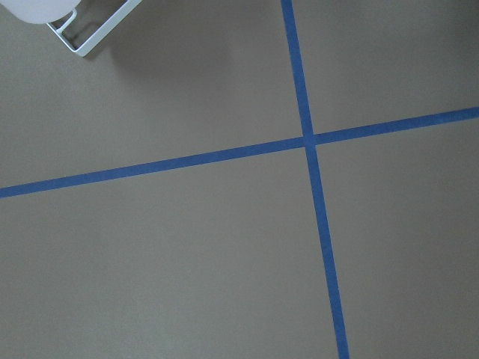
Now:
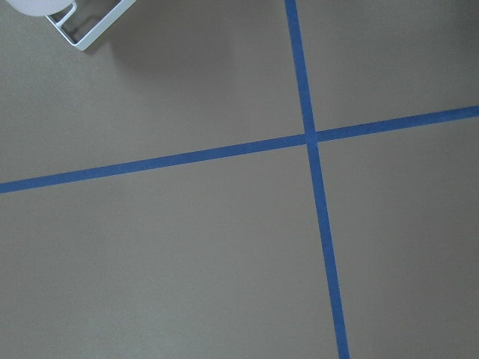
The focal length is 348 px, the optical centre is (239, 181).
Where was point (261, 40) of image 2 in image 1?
[259, 45]
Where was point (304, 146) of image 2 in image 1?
[303, 148]
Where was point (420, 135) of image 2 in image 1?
[418, 137]
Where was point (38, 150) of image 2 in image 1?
[39, 155]
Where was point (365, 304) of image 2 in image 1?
[365, 305]
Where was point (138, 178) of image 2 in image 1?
[139, 182]
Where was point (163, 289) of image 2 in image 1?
[164, 292]
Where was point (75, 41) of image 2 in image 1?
[75, 47]
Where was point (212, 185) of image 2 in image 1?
[212, 189]
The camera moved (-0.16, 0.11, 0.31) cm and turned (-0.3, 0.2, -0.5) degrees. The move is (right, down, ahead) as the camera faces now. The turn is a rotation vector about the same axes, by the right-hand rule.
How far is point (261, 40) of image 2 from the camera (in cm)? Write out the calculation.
In image 1: (259, 45)
Lens distortion: small
Without the rotation = (259, 45) rotated by (0.3, -0.2, 0.5) degrees = (259, 43)
Disparity in y = 43 - 40 = 3 px, too small to triangulate
Estimated depth ≈ 32.5 cm
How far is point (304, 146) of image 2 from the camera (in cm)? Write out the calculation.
In image 1: (303, 148)
Lens distortion: small
Without the rotation = (303, 148) rotated by (0.3, -0.2, 0.5) degrees = (302, 147)
Disparity in x = 302 - 304 = -2 px, too small to triangulate
Estimated depth ≈ 32.6 cm
